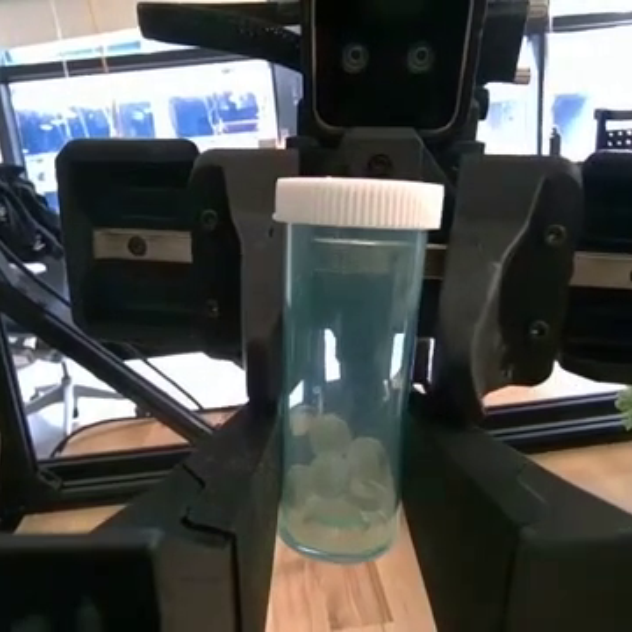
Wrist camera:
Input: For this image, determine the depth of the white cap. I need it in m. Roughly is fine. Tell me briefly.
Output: About 0.08 m.
